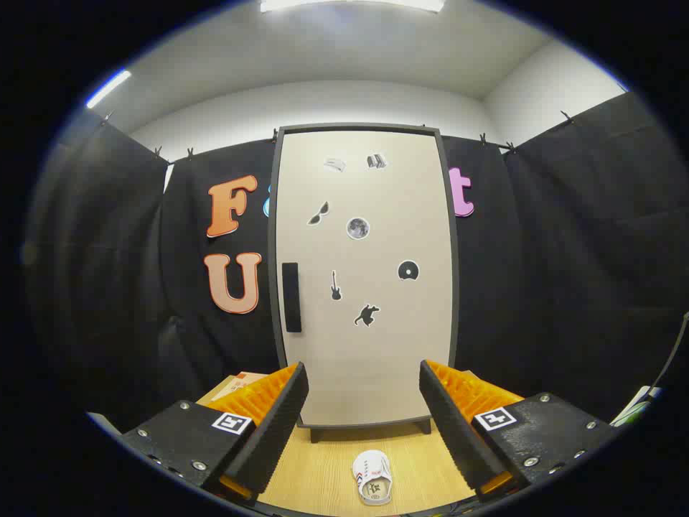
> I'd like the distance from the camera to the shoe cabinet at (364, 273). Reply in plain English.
In camera coordinates, the shoe cabinet at (364, 273) has a depth of 461 mm.
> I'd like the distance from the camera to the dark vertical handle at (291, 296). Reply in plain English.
In camera coordinates, the dark vertical handle at (291, 296) has a depth of 447 mm.
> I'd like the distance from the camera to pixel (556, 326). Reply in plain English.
In camera coordinates, pixel (556, 326) has a depth of 686 mm.
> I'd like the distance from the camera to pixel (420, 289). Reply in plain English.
In camera coordinates, pixel (420, 289) has a depth of 458 mm.
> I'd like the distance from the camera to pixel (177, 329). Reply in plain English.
In camera coordinates, pixel (177, 329) has a depth of 982 mm.
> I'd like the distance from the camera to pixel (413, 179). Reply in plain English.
In camera coordinates, pixel (413, 179) has a depth of 474 mm.
